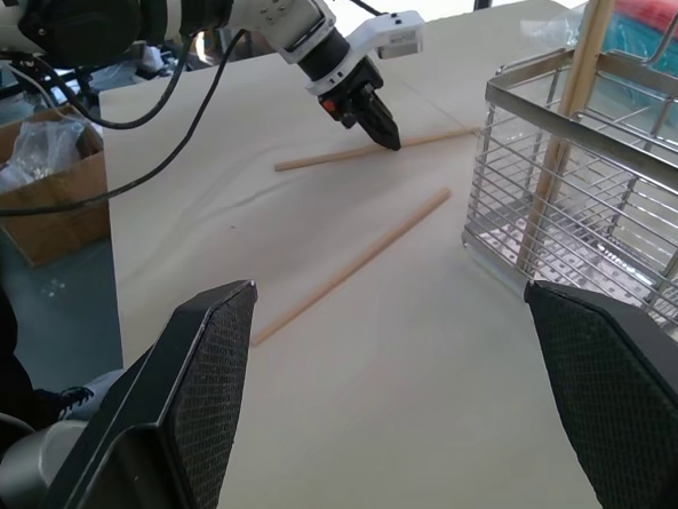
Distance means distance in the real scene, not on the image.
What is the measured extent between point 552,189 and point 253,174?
29.4cm

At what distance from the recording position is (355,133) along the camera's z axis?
0.52 metres

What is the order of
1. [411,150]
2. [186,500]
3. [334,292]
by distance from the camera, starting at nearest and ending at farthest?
[186,500] < [334,292] < [411,150]

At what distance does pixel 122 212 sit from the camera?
17.04 inches

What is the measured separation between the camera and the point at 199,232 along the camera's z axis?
0.41 metres

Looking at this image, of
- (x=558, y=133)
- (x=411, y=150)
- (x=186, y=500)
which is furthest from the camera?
(x=411, y=150)

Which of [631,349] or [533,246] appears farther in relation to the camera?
[533,246]

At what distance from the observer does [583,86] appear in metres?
0.28

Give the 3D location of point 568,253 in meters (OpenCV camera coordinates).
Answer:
(0.164, -0.001, 0.326)

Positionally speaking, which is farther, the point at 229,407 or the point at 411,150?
the point at 411,150

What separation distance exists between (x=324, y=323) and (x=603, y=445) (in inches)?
10.27

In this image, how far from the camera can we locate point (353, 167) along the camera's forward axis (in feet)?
1.54

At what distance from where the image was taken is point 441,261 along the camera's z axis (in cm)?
36.7

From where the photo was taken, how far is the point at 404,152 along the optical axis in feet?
1.59

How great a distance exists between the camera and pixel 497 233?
1.240 ft

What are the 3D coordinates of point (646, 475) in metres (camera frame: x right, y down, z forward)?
(0.043, 0.031, 0.063)

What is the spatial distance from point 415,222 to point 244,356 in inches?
12.95

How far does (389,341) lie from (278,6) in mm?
278

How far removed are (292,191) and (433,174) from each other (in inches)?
5.58

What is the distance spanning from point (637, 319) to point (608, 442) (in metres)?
0.02

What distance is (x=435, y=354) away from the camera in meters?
0.30

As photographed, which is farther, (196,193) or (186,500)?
(196,193)

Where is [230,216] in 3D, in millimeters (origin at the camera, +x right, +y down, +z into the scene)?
(-102, -35, 421)
